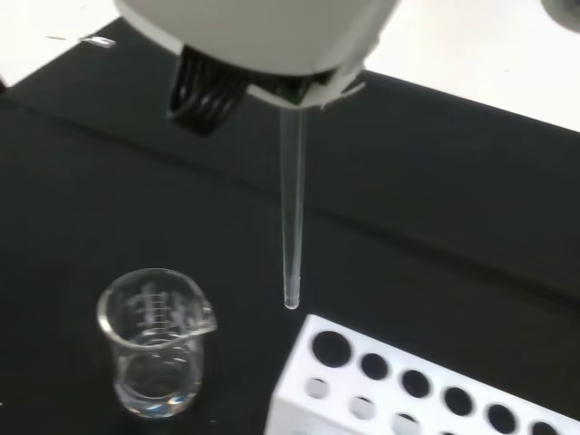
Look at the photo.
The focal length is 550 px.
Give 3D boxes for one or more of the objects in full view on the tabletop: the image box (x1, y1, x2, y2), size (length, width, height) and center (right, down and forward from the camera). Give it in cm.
- glass beaker: [97, 269, 217, 418]; [6.8, 6.7, 9.9]; [-9.8, 9.4, 40.7] cm

